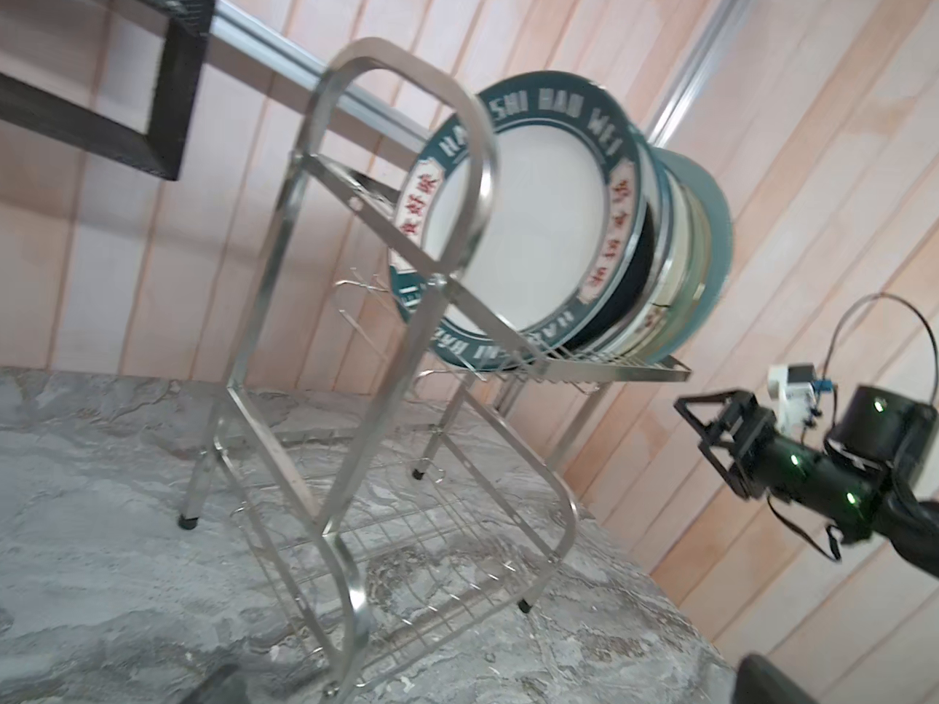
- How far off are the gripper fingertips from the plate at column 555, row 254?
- 11.7in
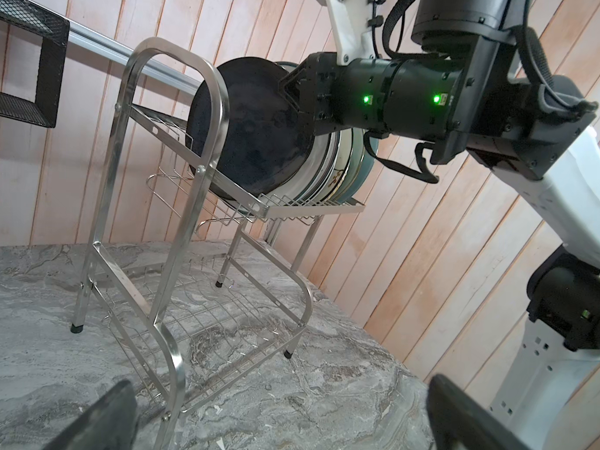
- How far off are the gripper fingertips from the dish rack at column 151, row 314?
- 10.8in
